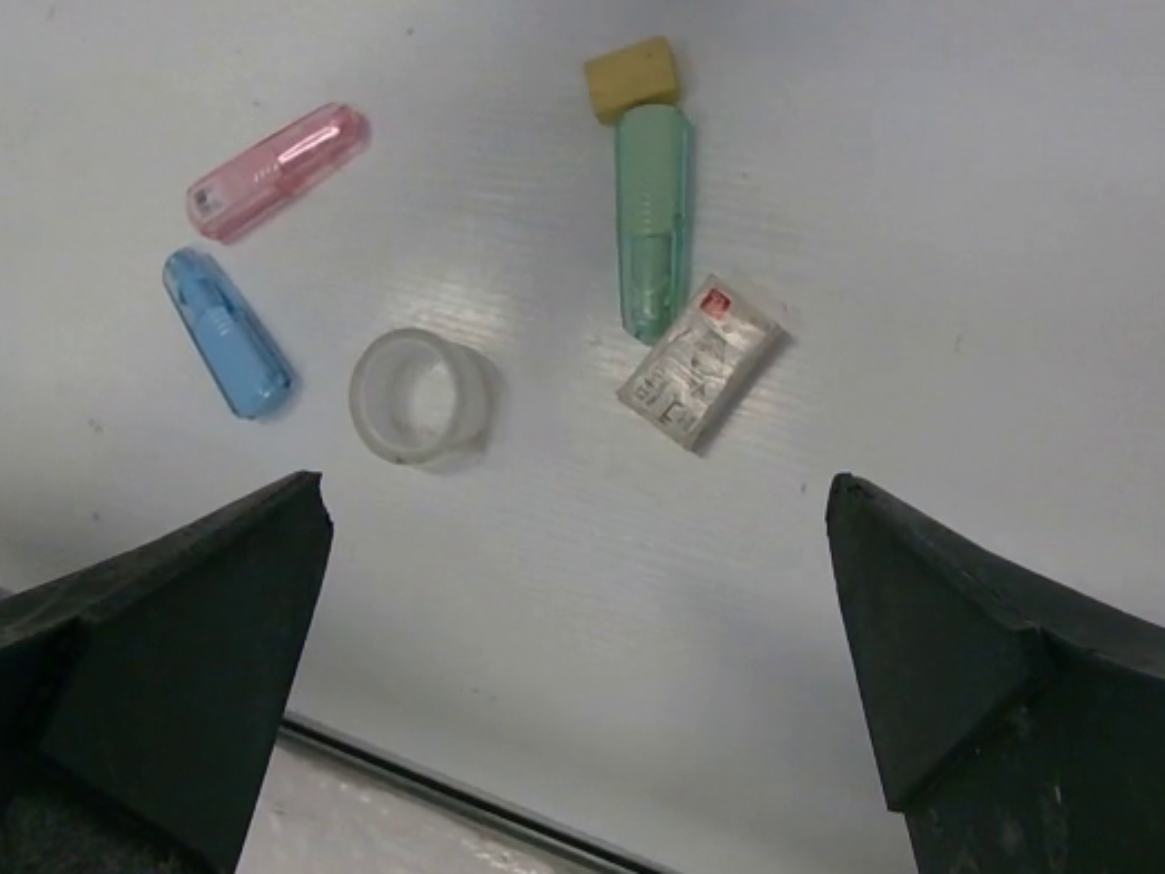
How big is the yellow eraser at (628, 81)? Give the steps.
True span ≈ 3.3 cm
Edge pixels: (589, 94), (674, 67)
Span in pixels = √((674 − 589)² + (94 − 67)²) = 89 px
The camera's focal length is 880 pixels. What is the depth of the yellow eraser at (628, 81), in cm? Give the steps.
Distance = focal length × true span / span in pixels = 880 × 3.3 / 89 = 32.6 cm
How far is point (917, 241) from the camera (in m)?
0.293
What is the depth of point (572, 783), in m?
0.304
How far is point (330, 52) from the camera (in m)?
0.373
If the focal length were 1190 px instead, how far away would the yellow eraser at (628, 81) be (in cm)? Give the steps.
Distance = focal length × true span / span in pixels = 1190 × 3.3 / 89 = 44.1 cm
